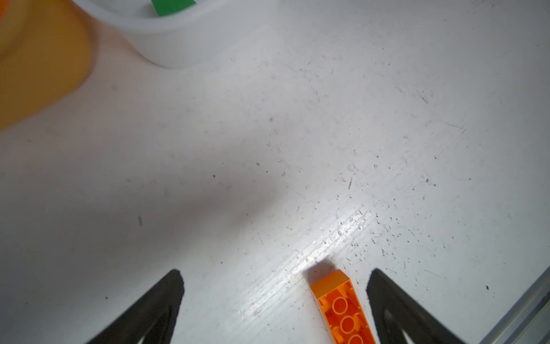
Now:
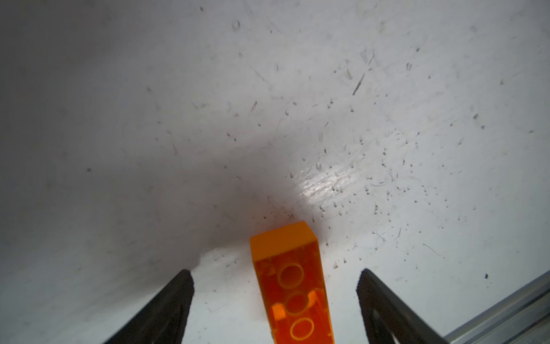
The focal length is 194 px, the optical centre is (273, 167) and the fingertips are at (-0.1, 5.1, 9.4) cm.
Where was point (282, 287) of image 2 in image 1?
[337, 314]
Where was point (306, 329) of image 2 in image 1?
[358, 342]
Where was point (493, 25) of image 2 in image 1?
[416, 131]
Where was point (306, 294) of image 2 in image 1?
[352, 317]
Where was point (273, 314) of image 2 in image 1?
[335, 334]
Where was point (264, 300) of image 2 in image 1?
[327, 325]
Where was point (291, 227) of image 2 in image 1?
[333, 275]
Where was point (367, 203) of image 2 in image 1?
[376, 249]
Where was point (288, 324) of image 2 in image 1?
[345, 340]
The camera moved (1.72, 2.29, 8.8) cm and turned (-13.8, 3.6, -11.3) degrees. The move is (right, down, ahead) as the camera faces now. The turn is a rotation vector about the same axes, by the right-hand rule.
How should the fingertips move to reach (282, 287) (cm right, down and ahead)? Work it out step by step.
In image 1: (337, 314)
Lens distortion: small, but non-square pixels can throw off triangulation
Depth by eye ≈ 9.3 cm
Right of the camera ≈ 0.4 cm
Down from the camera ≈ 5.4 cm
From the fingertips = (right, down, depth) − fingertips = (0.4, 5.4, 9.3) − (-0.1, 5.1, 9.4) = (0.5, 0.3, -0.1) cm
Between the fingers? yes
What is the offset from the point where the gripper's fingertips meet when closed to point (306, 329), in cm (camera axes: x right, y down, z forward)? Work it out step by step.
In image 1: (358, 342)
Lens distortion: small
With the camera's turn undone = (358, 342) rotated by (13.8, -3.6, 11.3) degrees = (306, 278)
Parallax in y = 278 − 329 = -51 px
Pixels from centre = 278 − 167 = 111 px
Depth = (focal length × move down − pixels from centre × move ahead) ÷ parallax = (194 × 2.29 − 111 × 8.8) ÷ (-51) = (444.26 − 976.8) ÷ (-51) = -532.54 ÷ (-51) = 10.4 cm
Right of the camera ≈ 1.8 cm
Down from the camera ≈ 8.1 cm
From the fingertips = (right, down, depth) − fingertips = (1.8, 8.1, 10.4) − (-0.1, 5.1, 9.4) = (1.9, 3.0, 1.0) cm
Between the fingers? no
